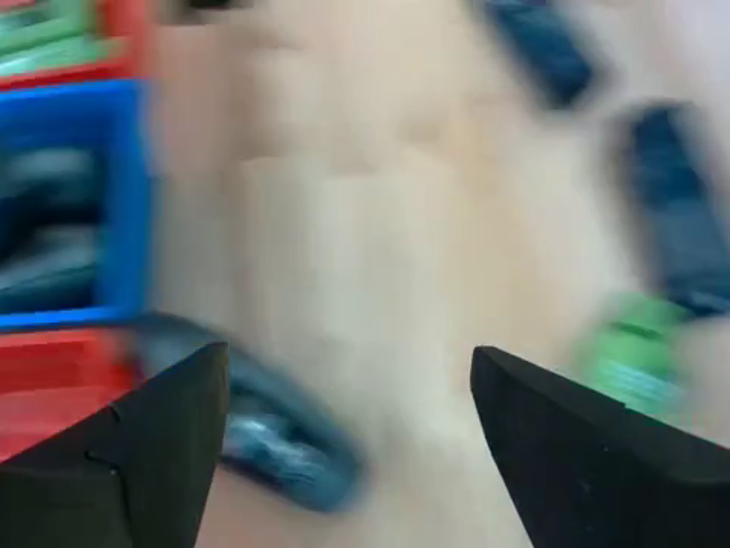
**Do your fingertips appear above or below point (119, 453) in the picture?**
above

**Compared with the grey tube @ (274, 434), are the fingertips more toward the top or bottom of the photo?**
top

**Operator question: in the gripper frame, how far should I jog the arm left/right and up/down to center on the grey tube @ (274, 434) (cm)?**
left by 2.3cm; down by 7.1cm

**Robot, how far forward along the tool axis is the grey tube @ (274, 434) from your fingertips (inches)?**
roughly 2.7in

